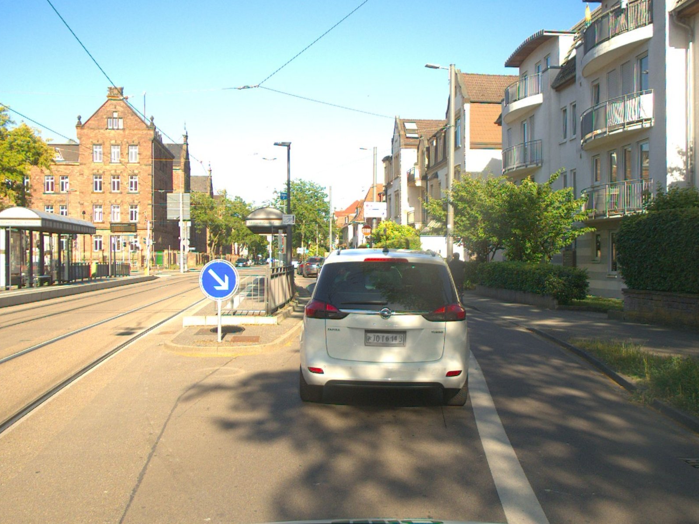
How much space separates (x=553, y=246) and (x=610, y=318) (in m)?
15.6

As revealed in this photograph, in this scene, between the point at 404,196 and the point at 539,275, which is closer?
the point at 539,275

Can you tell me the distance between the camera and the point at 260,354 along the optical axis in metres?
11.3

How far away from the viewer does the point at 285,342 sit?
12.3 m

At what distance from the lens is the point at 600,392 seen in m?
8.47

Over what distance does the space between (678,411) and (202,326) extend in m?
9.53

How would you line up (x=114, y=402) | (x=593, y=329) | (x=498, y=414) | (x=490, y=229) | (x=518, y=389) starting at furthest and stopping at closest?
1. (x=490, y=229)
2. (x=593, y=329)
3. (x=518, y=389)
4. (x=114, y=402)
5. (x=498, y=414)

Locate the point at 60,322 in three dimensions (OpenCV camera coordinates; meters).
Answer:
(-7.03, 1.39, 17.20)

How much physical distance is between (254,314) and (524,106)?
2251 centimetres

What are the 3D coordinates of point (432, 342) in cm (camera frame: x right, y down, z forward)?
(81, 75, 689)

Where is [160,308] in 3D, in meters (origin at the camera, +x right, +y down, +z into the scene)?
(-5.78, 1.37, 21.59)

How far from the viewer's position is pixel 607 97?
2611 cm

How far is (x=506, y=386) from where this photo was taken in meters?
8.73

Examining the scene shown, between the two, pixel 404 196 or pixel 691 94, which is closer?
pixel 691 94

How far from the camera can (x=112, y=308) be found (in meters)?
21.6

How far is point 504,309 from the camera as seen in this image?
20934 millimetres

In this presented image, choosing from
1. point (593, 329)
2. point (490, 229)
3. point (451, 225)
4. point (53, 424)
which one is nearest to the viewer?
point (53, 424)

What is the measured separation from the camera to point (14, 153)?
170ft

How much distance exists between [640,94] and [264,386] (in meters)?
20.1

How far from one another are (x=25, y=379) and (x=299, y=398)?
378cm

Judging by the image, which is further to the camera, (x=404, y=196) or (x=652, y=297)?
(x=404, y=196)

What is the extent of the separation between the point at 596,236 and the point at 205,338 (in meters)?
19.6

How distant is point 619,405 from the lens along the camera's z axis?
7.67 metres
